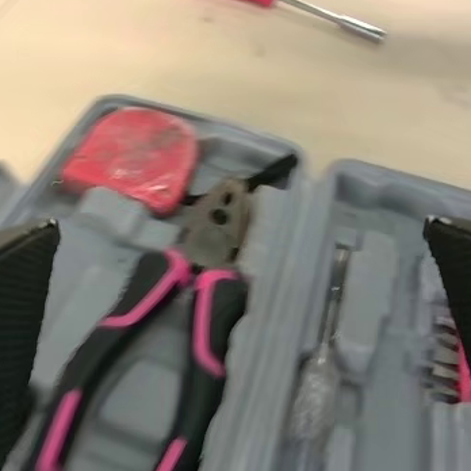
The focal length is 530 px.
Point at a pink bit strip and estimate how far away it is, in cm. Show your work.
Location: (179, 271)
Endpoints: (120, 328), (184, 258)
Size in the image = √((184 - 120)² + (328 - 258)²) = 95 px
Actual size ≈ 4.0 cm
Distance = focal length · actual size / size in the image = 530 · 4.0 / 95 = 22.3 cm
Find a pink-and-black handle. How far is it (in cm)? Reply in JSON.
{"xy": [221, 288], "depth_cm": 21.4}
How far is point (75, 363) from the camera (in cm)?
19.1
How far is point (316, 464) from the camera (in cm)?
17.4
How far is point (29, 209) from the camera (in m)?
0.255
